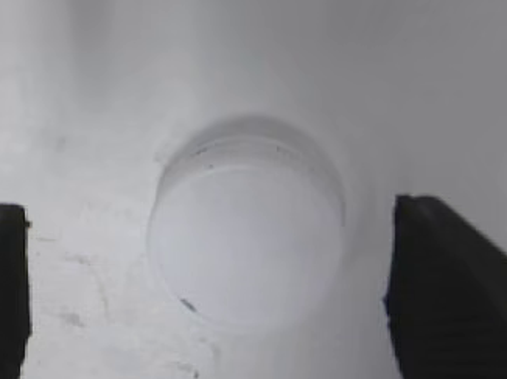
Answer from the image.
Tell me the width of the cap at (246, 218) in the real world. Use a full sentence.
The cap at (246, 218) measures 39 millimetres across.
